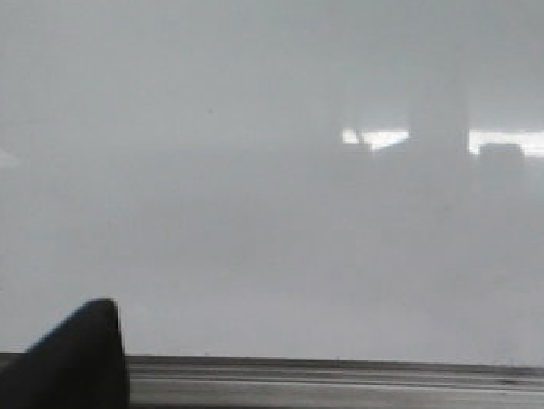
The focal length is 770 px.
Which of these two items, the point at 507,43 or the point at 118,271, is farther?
the point at 118,271

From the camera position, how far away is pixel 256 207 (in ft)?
0.92

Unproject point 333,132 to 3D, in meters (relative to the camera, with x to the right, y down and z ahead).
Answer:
(0.022, -0.025, 0.271)

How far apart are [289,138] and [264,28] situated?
40 mm

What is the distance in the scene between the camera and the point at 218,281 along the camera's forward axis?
0.949 feet

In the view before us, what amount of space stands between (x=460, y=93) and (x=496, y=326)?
8.4 cm

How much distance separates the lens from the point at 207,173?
283 mm

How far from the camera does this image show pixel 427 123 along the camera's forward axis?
263 millimetres

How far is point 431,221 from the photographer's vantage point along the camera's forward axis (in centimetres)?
26.8

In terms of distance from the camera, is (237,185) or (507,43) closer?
(507,43)

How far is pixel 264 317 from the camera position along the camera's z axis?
28.8 cm

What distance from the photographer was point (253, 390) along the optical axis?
28.9 centimetres

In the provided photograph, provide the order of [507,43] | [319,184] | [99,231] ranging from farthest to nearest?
[99,231]
[319,184]
[507,43]

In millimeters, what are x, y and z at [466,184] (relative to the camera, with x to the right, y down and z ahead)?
(68, -7, 264)

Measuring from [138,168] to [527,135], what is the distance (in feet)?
0.46

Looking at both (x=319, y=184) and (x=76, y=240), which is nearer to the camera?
(x=319, y=184)

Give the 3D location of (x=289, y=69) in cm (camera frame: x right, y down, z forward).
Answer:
(0.6, -4.8, 27.1)

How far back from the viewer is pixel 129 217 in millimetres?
293

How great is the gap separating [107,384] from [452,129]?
0.18 meters

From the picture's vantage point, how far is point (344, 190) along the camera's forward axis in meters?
0.27

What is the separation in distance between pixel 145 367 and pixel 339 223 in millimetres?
91

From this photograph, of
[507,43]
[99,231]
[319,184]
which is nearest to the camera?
[507,43]

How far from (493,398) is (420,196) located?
0.08m
